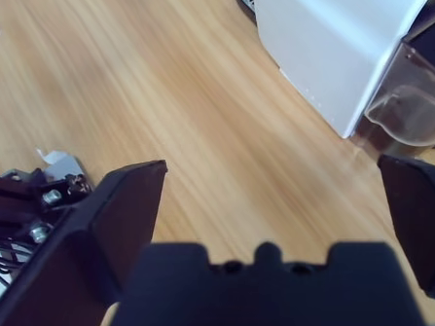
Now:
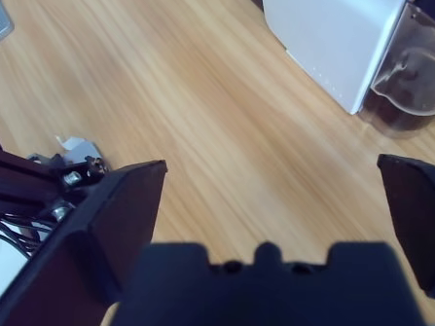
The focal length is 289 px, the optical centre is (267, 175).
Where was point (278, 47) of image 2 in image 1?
[272, 65]
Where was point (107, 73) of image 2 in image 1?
[94, 84]
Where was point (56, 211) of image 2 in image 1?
[34, 232]
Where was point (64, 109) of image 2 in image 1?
[47, 120]
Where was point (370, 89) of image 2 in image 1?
[363, 116]
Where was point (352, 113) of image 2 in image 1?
[344, 137]
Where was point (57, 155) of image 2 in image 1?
[38, 169]
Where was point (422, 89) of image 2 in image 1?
[415, 123]
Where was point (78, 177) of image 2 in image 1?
[58, 196]
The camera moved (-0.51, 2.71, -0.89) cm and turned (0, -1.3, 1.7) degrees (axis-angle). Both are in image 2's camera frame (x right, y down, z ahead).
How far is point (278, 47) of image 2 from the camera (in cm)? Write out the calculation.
Same point in image 1: (272, 65)
Lens distortion: small
Without the rotation = (272, 65) rotated by (0, 1.3, -1.7) degrees = (275, 65)
Disparity in y = 65 - 47 = 18 px
Pixels from centre = 65 - 175 = -110 px
Depth = (focal length * move down - pixels from centre * move ahead) / disparity = (289 * 2.71 - (-110) * (-0.89)) / 18 = (783.19 - 97.9) / 18 = 685.29 / 18 = 38.1 cm
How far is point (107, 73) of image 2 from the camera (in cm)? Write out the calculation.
Same point in image 1: (94, 84)
Lens distortion: small
Without the rotation = (94, 84) rotated by (0, 1.3, -1.7) degrees = (100, 90)
Disparity in y = 90 - 73 = 17 px
Pixels from centre = 90 - 175 = -85 px
Depth = (focal length * move down - pixels from centre * move ahead) / disparity = (289 * 2.71 - (-85) * (-0.89)) / 17 = (783.19 - 75.65) / 17 = 707.54 / 17 = 41.6 cm
